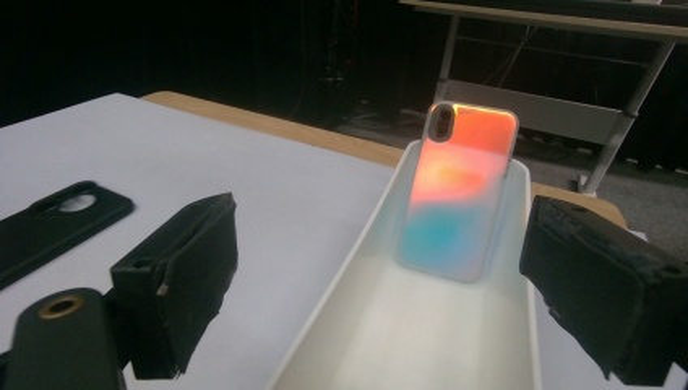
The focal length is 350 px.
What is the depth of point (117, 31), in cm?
124.9
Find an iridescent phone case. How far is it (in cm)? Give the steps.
Position in the image: (458, 195)
Endpoints: (437, 274), (477, 106)
Size in pixels = sqrt((477 - 437)^2 + (274 - 106)^2) = 173 px
True size: about 14.4 cm
Distance = focal length * true size / size in pixels = 350 * 14.4 / 173 = 29.1 cm
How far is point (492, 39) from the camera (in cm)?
163.8
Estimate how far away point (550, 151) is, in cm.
194.4
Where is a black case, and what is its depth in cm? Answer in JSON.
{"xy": [57, 223], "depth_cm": 32.0}
